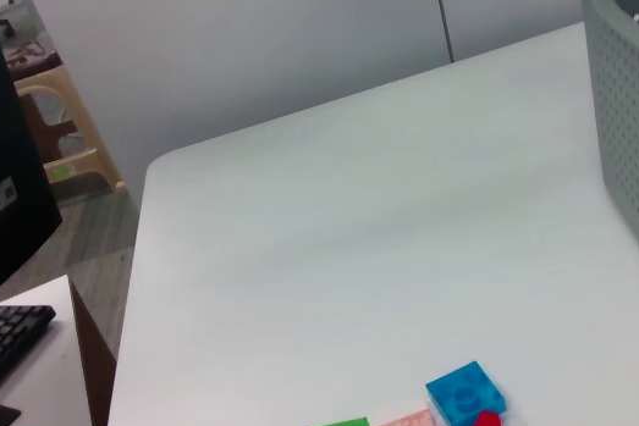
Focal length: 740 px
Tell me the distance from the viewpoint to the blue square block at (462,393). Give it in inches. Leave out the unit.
15.5
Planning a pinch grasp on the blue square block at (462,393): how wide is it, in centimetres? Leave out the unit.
3.2
